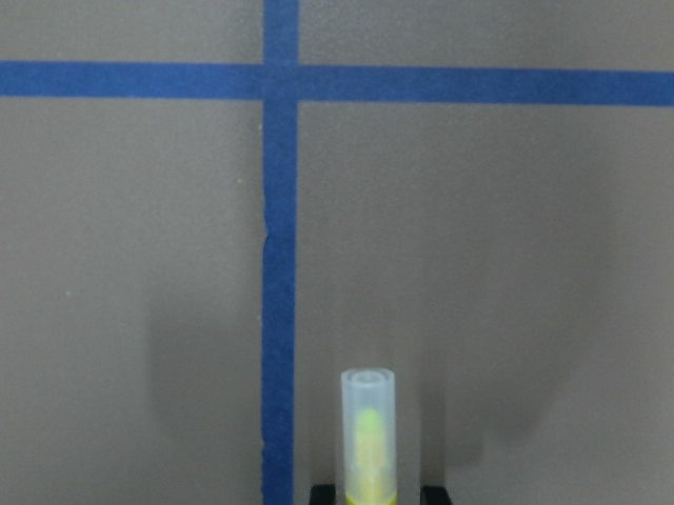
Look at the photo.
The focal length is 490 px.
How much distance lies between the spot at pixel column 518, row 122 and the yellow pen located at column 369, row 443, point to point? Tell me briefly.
Around 11 centimeters.
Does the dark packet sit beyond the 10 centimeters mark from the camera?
The camera can't see the dark packet from here.
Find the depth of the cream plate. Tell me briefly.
I can't find the cream plate in this picture.
